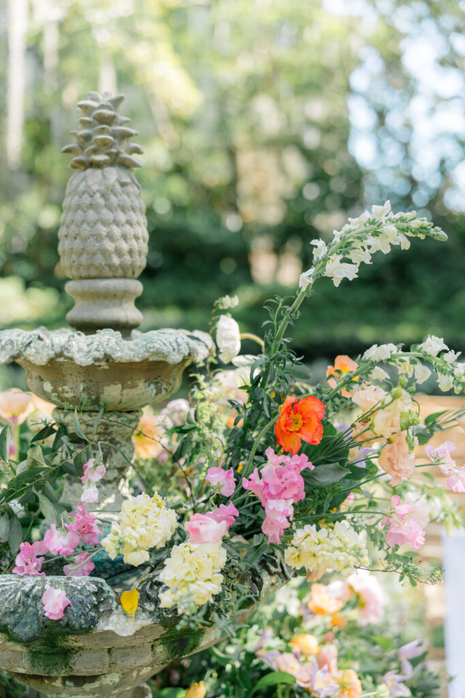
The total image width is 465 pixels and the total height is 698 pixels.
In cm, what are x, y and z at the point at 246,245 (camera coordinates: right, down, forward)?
(23, -177, 1036)

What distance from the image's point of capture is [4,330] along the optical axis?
1.36 metres

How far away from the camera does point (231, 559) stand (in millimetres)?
1104

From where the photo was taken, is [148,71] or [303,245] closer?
[148,71]

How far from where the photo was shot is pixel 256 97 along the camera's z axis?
1091cm

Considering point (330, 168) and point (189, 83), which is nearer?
point (189, 83)

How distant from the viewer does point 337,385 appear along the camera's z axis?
3.98 feet

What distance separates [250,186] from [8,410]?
10115mm

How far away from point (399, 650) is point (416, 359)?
1.06 meters

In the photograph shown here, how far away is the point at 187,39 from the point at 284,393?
32.5 feet

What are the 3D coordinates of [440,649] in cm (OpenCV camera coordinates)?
(85, 123, 246)

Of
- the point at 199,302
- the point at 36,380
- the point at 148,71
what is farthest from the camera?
the point at 199,302

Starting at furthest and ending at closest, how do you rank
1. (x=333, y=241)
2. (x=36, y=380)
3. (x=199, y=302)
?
(x=199, y=302), (x=36, y=380), (x=333, y=241)

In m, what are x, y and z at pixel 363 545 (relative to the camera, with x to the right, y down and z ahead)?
(0.25, 0.38, 1.17)

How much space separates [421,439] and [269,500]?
0.49 meters

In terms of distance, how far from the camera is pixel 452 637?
185 centimetres

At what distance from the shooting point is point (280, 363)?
3.96ft

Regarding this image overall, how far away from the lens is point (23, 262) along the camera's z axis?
9945mm

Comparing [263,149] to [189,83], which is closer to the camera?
[189,83]

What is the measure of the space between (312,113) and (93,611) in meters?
12.0

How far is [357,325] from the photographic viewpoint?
333 inches

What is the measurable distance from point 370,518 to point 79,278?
900 millimetres

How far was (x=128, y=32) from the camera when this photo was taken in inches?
314
